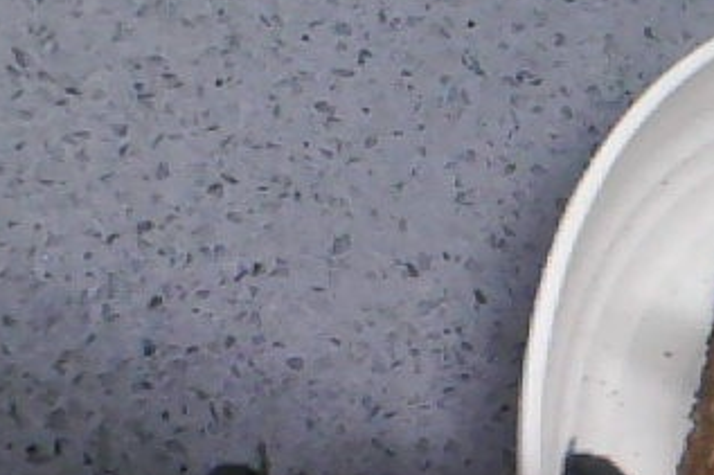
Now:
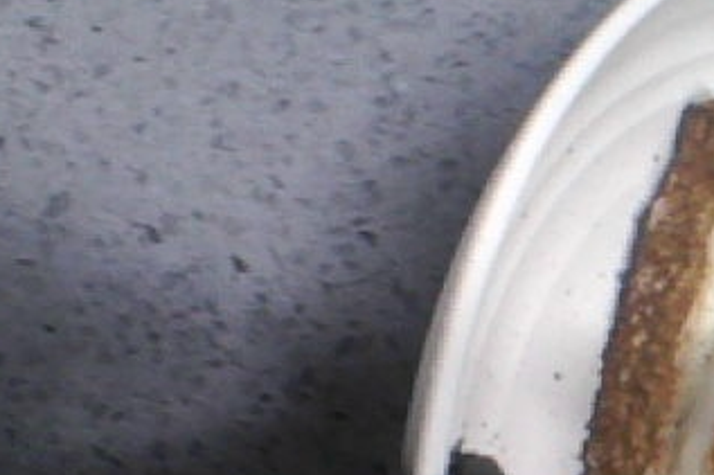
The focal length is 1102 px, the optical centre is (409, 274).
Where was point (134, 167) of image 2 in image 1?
[394, 216]
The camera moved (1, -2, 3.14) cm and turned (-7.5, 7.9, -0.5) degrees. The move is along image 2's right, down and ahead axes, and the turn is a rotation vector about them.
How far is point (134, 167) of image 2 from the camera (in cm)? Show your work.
In image 1: (394, 216)
Lens distortion: small
Corrected for the turn = (394, 216) rotated by (7.5, -7.9, 0.5) degrees = (240, 67)
Shift in x = 240 - 134 = 106 px
Pixels from centre = 240 - 409 = -169 px
Depth = (focal length * move right - pixels from centre * move ahead) / shift = (1102 * 1 - (-169) * 3.14) / 106 = (1102 - (-530.66)) / 106 = 1632.66 / 106 = 15.4 cm
